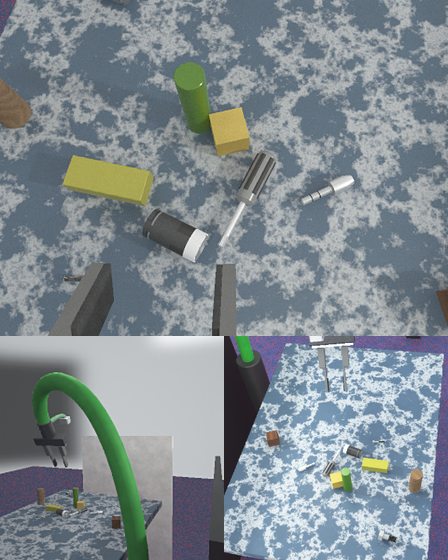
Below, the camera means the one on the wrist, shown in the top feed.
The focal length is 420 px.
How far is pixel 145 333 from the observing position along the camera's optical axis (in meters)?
0.349

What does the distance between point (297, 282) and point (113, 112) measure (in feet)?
0.761

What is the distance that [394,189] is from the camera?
1.241ft

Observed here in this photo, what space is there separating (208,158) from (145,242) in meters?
0.095

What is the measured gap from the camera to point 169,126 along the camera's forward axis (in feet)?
1.329

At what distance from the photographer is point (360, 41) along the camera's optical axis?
1.398 ft

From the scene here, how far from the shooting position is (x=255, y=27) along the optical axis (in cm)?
43.6

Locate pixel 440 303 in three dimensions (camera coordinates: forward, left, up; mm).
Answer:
(345, -179, -112)

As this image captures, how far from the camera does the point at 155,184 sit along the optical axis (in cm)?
38.8

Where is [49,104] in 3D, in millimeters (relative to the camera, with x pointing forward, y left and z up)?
(417, 170, 62)

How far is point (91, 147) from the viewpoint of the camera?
1.317 feet

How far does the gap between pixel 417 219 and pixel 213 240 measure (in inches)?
7.11

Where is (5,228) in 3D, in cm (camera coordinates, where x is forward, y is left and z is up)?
(38.1, 19.4, -5.4)

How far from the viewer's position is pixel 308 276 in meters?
0.358

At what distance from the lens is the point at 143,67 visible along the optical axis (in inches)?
16.76

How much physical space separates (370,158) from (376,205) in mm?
45
